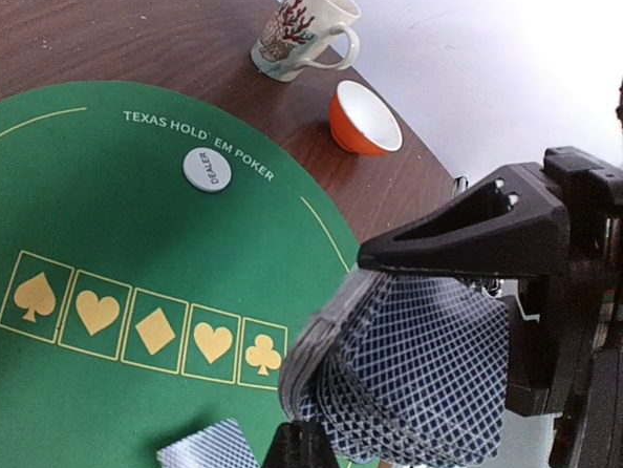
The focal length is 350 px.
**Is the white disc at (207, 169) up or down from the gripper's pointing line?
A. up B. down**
A

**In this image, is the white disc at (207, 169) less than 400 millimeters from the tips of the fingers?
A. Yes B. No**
A

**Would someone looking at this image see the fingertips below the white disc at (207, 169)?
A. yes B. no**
A

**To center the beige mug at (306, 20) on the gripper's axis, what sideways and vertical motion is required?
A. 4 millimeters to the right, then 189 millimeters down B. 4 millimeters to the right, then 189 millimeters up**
B

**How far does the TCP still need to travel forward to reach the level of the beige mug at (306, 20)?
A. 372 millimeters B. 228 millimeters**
A

